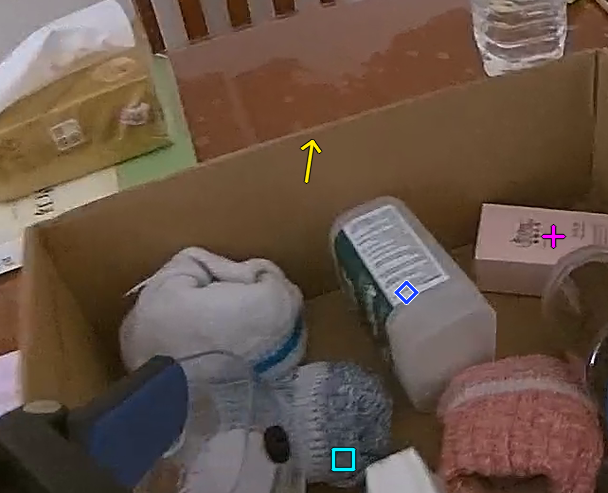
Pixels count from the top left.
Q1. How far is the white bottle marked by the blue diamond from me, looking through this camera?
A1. roughly 29.1 centimetres

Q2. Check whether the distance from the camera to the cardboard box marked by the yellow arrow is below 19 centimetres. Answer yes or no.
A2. no

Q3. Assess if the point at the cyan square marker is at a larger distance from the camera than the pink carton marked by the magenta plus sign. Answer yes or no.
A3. no

